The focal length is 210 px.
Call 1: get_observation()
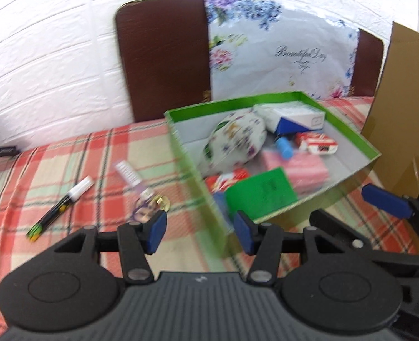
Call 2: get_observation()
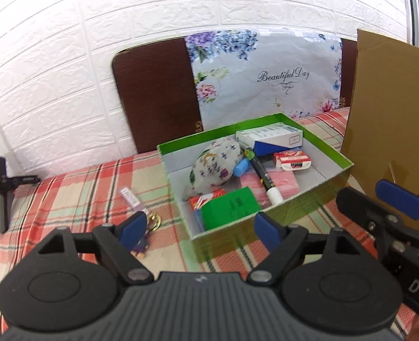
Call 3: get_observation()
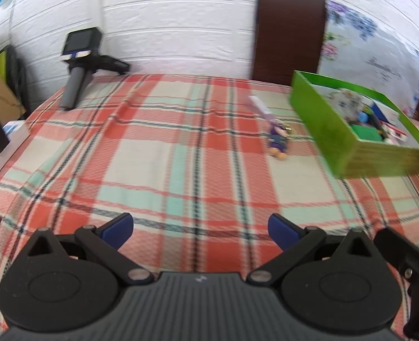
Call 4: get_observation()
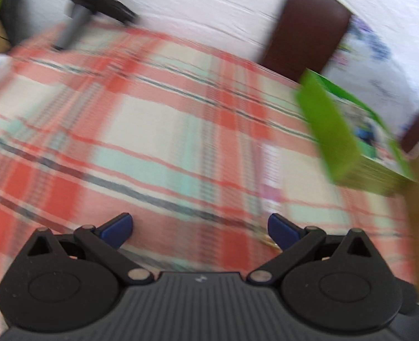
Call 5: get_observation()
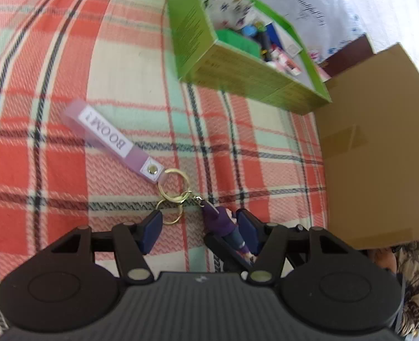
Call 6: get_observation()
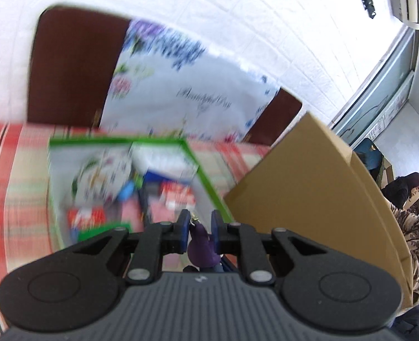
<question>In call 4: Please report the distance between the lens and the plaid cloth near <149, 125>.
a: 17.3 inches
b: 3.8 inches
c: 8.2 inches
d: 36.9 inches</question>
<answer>c</answer>
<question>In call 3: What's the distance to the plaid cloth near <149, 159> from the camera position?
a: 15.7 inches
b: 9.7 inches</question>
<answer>b</answer>
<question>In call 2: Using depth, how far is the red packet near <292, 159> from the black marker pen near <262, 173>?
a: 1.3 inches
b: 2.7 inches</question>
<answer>b</answer>
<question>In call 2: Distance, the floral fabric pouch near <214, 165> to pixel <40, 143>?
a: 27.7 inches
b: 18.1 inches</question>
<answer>b</answer>
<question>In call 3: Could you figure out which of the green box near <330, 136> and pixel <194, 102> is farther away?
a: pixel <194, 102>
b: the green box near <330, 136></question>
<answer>a</answer>
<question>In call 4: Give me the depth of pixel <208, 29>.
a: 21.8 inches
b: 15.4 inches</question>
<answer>b</answer>
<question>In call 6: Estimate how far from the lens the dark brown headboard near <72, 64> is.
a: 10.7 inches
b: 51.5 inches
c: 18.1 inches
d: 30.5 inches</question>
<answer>a</answer>
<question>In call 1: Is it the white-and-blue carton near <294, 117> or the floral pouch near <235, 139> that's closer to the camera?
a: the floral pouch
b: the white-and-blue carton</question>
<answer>a</answer>
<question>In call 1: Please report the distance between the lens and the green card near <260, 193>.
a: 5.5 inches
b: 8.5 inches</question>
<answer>b</answer>
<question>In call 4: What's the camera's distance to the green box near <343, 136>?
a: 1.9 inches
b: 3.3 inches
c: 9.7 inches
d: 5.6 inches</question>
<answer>c</answer>
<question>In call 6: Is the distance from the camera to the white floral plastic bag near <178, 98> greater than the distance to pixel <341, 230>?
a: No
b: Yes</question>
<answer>b</answer>
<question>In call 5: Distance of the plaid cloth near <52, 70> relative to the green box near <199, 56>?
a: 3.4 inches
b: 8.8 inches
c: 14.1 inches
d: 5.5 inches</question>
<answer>d</answer>
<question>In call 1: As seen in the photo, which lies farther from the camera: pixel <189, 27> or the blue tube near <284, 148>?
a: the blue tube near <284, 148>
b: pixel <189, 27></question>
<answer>b</answer>
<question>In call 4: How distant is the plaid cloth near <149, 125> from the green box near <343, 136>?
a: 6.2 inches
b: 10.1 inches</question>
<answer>b</answer>
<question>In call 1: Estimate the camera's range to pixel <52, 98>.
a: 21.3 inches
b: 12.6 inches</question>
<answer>b</answer>
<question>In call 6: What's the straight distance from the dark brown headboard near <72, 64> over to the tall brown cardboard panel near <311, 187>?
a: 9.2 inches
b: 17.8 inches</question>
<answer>b</answer>
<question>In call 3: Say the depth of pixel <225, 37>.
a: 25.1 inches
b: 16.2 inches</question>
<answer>b</answer>
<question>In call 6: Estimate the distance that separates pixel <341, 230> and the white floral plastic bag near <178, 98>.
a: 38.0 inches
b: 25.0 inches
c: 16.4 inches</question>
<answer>c</answer>
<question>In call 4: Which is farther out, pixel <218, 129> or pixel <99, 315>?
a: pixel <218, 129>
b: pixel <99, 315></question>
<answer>a</answer>
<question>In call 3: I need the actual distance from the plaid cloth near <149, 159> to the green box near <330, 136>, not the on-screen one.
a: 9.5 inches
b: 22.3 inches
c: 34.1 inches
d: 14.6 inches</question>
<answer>a</answer>
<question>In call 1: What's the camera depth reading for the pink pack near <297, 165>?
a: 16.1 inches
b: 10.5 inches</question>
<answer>b</answer>
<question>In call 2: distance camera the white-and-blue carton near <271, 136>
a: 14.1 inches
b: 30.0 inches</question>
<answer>a</answer>
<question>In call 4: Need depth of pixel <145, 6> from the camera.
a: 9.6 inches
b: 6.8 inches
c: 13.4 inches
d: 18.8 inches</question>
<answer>c</answer>
